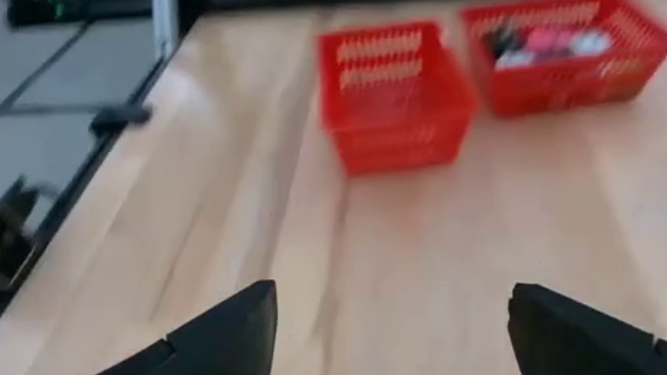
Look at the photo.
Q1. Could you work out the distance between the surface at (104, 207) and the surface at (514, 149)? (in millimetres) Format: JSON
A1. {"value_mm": 338}

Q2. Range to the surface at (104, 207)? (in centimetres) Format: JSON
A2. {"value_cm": 39.0}

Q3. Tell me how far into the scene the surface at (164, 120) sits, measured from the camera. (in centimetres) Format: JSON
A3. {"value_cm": 47.5}

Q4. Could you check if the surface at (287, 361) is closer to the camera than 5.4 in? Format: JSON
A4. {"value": false}

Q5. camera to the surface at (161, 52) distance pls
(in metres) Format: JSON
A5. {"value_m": 0.575}

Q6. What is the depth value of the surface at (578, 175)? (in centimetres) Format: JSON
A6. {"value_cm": 34.2}

